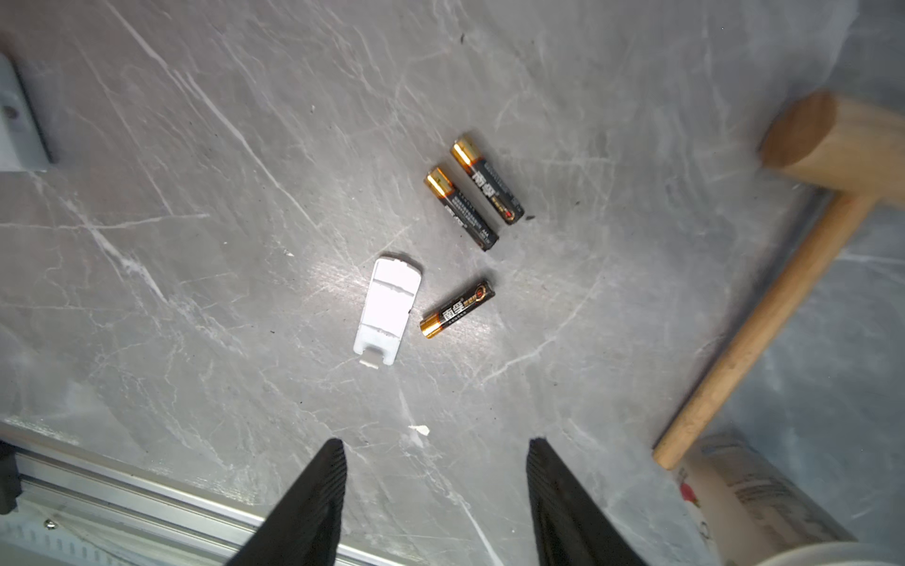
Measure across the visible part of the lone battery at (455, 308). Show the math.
True span ≈ 4.3 cm
Edges: (422, 331), (490, 285)
Apparent span = √((490 - 422)² + (331 - 285)²) = 82 px
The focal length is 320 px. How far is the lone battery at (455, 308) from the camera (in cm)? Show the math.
Depth = focal length × true span / apparent span = 320 × 4.3 / 82 = 16.8 cm
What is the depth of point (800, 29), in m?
0.123
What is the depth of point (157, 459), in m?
0.234
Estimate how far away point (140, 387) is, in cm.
21.2
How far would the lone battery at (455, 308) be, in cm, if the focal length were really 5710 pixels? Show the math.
Depth = focal length × true span / apparent span = 5710 × 4.3 / 82 = 299.4 cm
